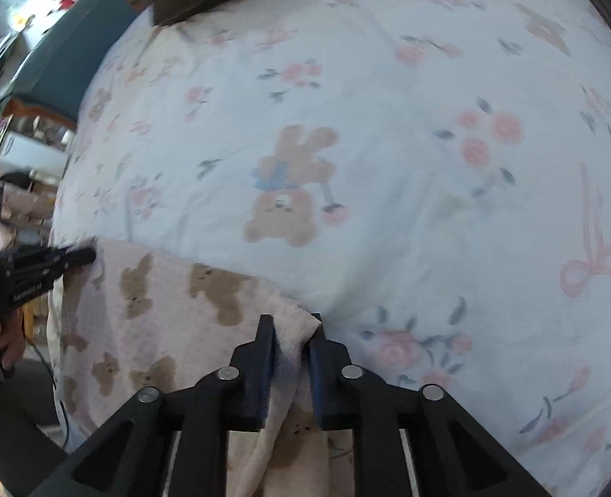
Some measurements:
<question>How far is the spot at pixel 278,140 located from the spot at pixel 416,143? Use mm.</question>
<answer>79 millimeters</answer>
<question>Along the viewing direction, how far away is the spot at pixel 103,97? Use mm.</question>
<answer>291 millimeters</answer>
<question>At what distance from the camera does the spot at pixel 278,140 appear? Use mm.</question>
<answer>148 millimeters</answer>
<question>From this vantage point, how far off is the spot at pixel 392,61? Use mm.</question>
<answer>125 millimeters</answer>
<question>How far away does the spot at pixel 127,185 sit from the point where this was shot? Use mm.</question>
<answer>208 millimeters</answer>
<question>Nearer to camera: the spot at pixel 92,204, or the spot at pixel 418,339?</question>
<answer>the spot at pixel 418,339</answer>
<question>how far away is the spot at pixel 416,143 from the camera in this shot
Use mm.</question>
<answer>115 millimeters</answer>
